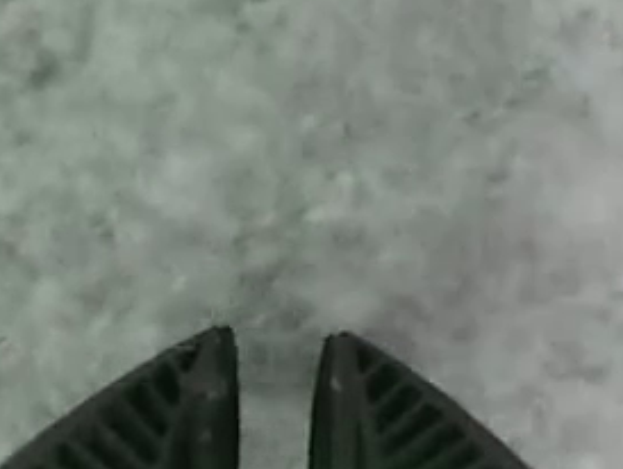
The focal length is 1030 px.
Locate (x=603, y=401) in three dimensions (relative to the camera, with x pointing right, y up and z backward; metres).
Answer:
(0.036, -0.021, -0.131)

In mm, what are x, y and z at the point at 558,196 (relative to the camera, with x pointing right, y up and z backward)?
(30, 5, -126)

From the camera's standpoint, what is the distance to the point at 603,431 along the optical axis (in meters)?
0.132

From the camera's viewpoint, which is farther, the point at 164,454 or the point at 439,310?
the point at 439,310

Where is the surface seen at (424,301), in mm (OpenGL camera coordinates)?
(14, -8, -128)

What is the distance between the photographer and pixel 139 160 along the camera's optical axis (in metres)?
0.124

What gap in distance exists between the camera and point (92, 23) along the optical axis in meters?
0.121

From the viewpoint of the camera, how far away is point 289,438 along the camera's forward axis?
131mm

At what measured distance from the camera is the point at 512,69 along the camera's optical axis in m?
0.123

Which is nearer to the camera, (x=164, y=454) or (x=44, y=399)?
(x=164, y=454)

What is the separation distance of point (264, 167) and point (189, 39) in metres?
0.018

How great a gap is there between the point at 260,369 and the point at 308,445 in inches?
0.45

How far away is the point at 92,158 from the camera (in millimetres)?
124

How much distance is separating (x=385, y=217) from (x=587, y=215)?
2.5 centimetres

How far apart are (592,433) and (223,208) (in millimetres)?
54

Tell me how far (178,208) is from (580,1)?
0.054 meters

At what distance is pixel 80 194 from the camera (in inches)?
4.91

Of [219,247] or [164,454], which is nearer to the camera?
[164,454]

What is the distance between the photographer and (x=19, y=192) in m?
0.124

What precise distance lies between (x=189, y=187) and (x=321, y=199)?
0.63 inches

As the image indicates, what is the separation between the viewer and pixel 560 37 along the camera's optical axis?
12.2 centimetres
